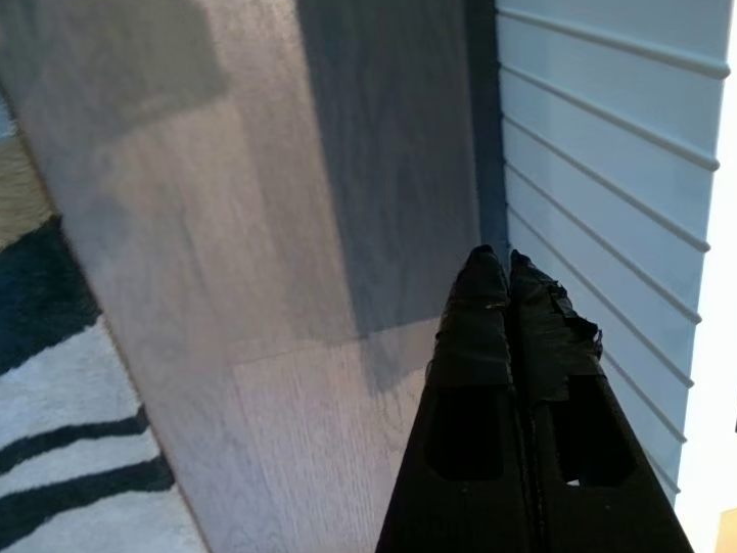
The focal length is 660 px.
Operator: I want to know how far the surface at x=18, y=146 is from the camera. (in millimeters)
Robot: roughly 513 mm
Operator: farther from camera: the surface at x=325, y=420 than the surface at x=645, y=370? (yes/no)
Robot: yes
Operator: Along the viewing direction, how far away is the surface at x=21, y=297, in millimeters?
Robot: roughly 556 mm
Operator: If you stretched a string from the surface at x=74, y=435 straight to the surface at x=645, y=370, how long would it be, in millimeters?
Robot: roughly 557 mm
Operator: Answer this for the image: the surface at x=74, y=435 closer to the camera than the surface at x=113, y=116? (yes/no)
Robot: no
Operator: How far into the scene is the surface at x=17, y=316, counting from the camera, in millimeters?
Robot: roughly 563 mm
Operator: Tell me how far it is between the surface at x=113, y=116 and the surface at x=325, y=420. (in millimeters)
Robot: roughly 338 mm
